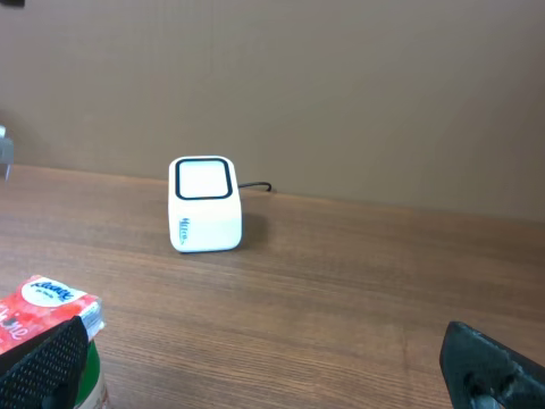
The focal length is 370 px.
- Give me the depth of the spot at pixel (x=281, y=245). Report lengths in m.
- around 0.486 meters
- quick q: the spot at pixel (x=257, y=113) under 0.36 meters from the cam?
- no
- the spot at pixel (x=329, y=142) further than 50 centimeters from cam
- yes
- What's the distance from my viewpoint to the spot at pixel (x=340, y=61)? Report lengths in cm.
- around 53.5 centimeters
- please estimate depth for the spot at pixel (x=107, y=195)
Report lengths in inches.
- around 23.7 inches
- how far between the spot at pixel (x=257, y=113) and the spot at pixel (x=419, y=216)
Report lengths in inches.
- around 11.9 inches
